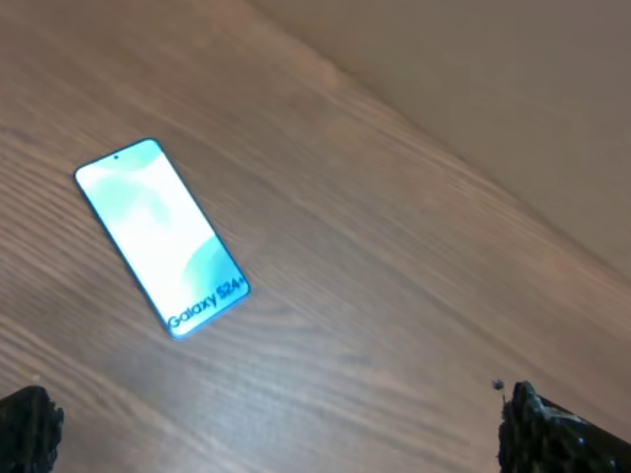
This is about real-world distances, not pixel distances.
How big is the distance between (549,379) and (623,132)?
0.803ft

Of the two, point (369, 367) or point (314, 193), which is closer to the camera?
point (369, 367)

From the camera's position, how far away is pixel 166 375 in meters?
0.351

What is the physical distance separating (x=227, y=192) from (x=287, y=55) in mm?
173

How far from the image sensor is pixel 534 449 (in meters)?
0.087

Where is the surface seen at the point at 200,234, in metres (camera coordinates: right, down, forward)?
(-0.095, -0.002, 0.386)

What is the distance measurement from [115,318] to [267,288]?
125 millimetres

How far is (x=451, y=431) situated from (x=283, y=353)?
0.172m

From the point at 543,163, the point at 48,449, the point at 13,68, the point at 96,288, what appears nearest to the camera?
the point at 48,449

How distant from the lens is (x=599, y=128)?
0.442m

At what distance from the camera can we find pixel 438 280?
0.474m

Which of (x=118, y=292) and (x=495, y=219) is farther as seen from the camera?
(x=495, y=219)

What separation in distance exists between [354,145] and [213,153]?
0.147 meters

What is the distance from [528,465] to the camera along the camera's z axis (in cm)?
8.9

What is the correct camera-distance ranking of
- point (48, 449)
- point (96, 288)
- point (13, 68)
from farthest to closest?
point (13, 68) > point (96, 288) > point (48, 449)

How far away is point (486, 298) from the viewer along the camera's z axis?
489mm

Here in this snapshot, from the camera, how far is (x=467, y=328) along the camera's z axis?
468 mm

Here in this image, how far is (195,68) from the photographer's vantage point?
0.445 meters

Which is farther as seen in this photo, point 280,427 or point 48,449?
point 280,427

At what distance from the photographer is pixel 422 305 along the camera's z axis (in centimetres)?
45.7

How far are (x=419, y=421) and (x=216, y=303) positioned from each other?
20.8cm

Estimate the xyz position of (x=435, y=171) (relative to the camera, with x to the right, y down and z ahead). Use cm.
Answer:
(12.8, -6.9, 51.7)

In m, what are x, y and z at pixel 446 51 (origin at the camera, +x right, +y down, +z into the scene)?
(0.120, -0.171, 0.446)
